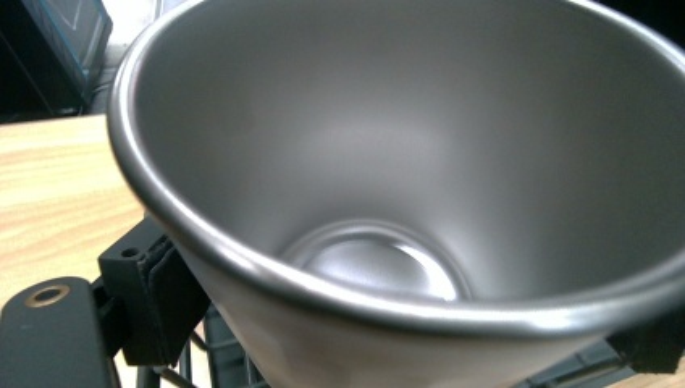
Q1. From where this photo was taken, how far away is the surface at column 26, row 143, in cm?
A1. 27.5 cm

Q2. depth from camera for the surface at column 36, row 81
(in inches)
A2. 38.8 in

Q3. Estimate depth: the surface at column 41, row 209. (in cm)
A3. 23.6 cm

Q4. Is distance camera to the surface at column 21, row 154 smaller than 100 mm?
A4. nope

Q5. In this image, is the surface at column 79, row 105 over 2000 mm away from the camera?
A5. nope

